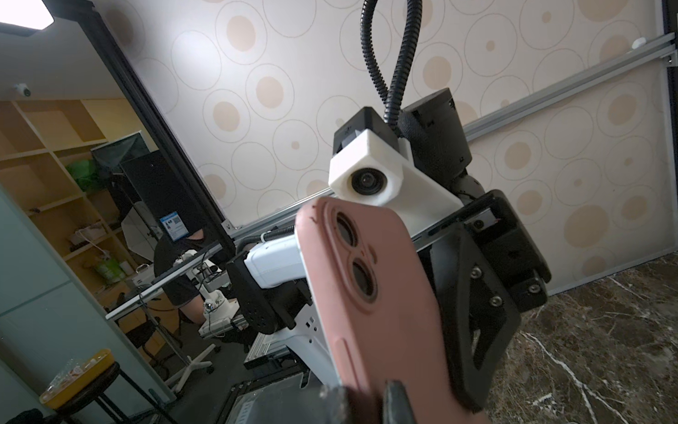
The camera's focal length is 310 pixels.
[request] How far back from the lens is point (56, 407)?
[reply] 179 cm
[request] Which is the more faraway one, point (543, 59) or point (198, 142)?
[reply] Point (198, 142)
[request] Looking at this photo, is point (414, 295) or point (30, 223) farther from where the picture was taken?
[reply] Point (30, 223)
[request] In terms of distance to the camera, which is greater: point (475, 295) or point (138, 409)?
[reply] Point (138, 409)
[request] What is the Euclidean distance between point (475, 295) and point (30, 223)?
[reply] 276 cm
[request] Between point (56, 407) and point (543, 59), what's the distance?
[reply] 259 cm
